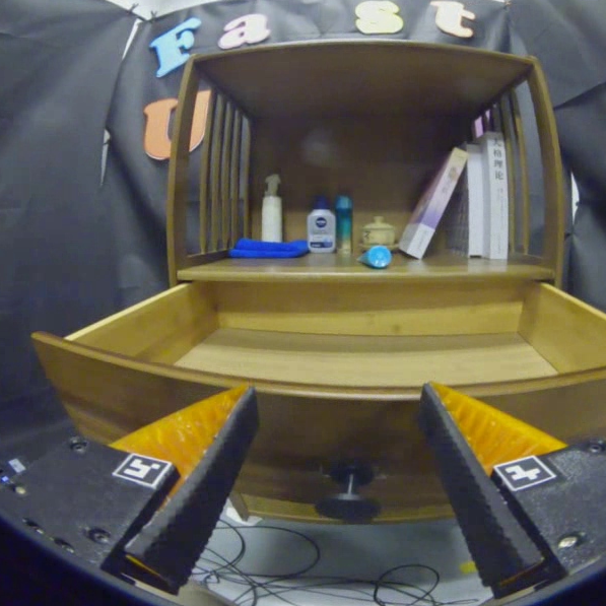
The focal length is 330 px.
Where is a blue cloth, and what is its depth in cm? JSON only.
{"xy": [267, 248], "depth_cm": 58.8}
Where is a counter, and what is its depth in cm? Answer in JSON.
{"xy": [460, 270], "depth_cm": 41.5}
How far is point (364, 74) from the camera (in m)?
0.472
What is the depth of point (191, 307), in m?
0.410
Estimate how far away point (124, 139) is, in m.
0.917
